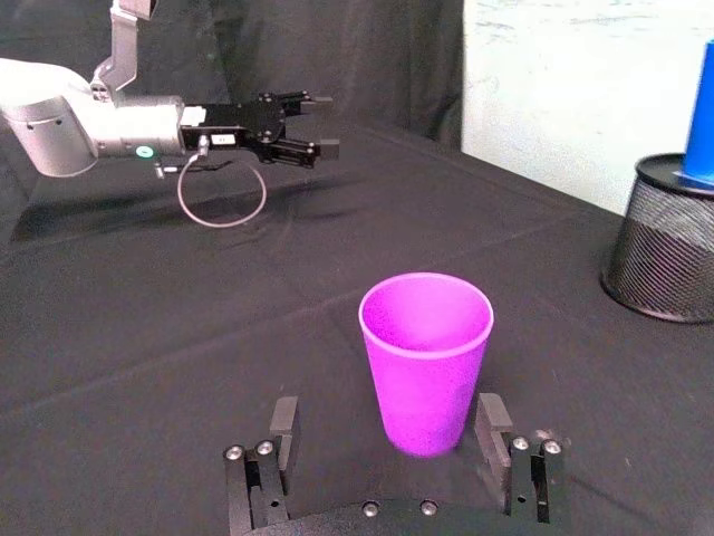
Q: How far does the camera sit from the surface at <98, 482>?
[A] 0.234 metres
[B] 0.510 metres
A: [A]
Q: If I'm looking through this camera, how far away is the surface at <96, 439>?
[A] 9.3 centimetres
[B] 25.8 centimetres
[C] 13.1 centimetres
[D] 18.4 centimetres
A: [B]
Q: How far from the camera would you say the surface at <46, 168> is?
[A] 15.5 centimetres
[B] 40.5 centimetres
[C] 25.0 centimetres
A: [B]
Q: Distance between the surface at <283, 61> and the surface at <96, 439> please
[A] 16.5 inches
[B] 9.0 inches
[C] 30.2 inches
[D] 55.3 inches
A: [C]
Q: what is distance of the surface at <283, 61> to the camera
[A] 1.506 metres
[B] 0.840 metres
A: [B]
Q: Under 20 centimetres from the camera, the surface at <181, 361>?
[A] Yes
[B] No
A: [B]
